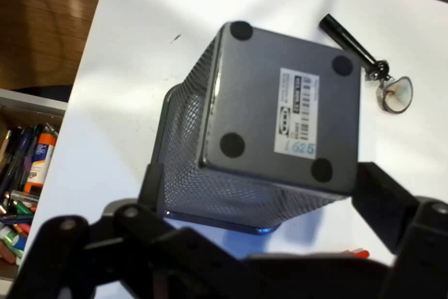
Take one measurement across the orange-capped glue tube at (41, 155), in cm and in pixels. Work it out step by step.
True size ~ 9.1 cm
Edge pixels: (32, 189), (48, 133)
Size in pixels = sqrt((48 - 32)**2 + (189 - 133)**2) = 58 px
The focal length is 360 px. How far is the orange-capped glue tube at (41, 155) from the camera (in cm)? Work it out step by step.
Distance from the camera = focal length * true size / size in pixels = 360 * 9.1 / 58 = 56.5 cm
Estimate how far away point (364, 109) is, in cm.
28.9
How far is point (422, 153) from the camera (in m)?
0.29
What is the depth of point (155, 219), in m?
0.11
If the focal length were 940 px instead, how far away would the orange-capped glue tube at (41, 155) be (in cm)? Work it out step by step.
Distance from the camera = focal length * true size / size in pixels = 940 * 9.1 / 58 = 147.5 cm
